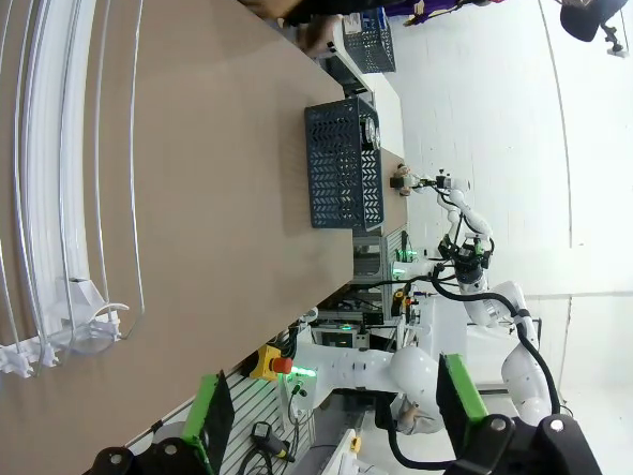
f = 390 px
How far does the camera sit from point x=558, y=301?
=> Point x=558, y=301 sits 3.64 meters from the camera.
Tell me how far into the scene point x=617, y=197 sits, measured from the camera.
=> The camera depth at point x=617, y=197 is 3.30 meters.
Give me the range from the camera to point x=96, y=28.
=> Measured from the camera, point x=96, y=28 is 0.32 meters away.
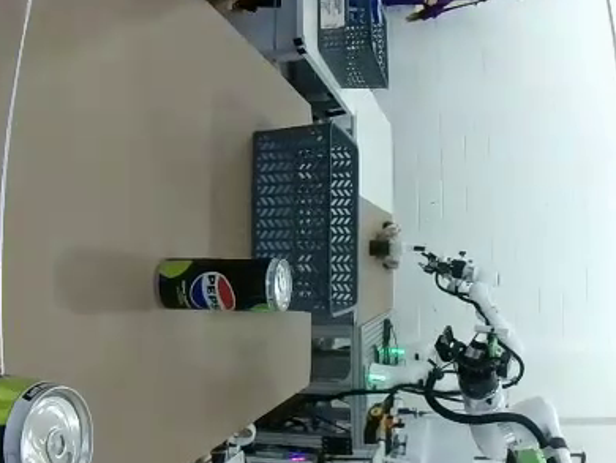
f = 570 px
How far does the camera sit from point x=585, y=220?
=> Point x=585, y=220 sits 3.93 meters from the camera.
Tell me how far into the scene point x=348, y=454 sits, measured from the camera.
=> The camera depth at point x=348, y=454 is 2.68 meters.
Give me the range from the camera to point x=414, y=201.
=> Measured from the camera, point x=414, y=201 is 4.36 meters away.
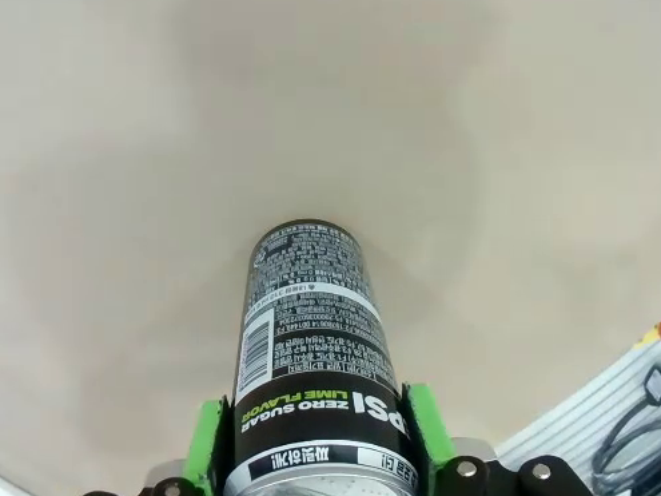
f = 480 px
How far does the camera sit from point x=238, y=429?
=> Point x=238, y=429 sits 0.12 meters from the camera.
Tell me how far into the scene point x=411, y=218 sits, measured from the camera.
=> The camera depth at point x=411, y=218 is 0.23 meters.
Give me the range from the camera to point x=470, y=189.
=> Measured from the camera, point x=470, y=189 is 0.22 meters away.
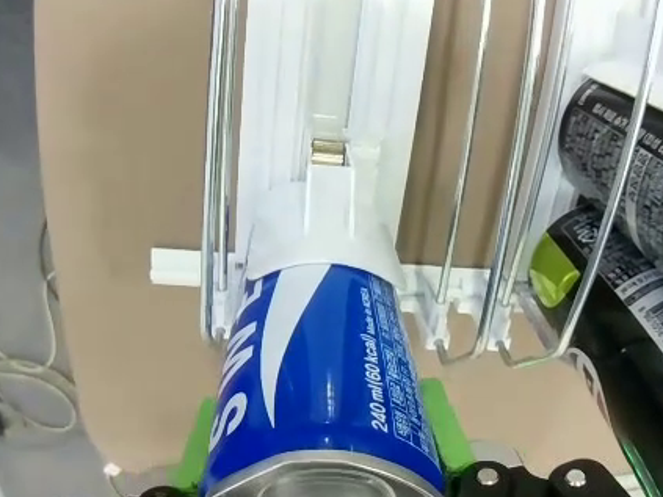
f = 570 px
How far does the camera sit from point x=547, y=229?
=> Point x=547, y=229 sits 0.23 meters from the camera.
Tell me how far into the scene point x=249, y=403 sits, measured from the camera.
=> The camera depth at point x=249, y=403 is 0.11 meters.
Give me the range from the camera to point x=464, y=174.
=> Measured from the camera, point x=464, y=174 is 0.22 meters away.
